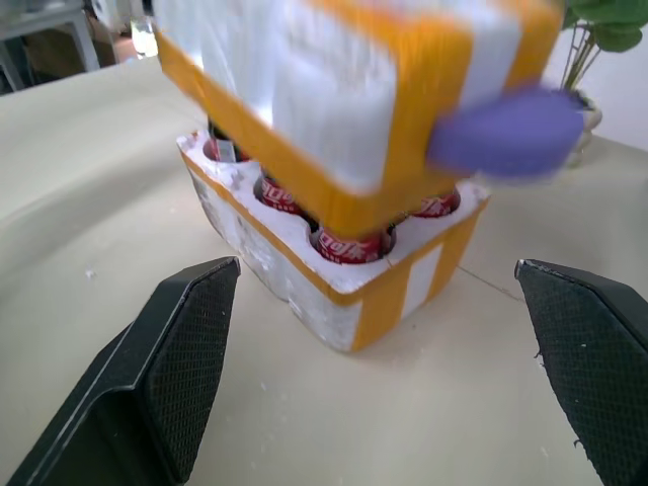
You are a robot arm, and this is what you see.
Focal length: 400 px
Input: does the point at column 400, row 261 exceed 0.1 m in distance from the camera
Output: yes
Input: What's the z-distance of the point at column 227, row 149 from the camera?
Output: approx. 0.368 m
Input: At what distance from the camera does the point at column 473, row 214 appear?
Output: approx. 0.335 m
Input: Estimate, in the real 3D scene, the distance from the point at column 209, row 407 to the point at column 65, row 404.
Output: approx. 0.028 m
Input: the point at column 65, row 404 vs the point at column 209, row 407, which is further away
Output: the point at column 209, row 407
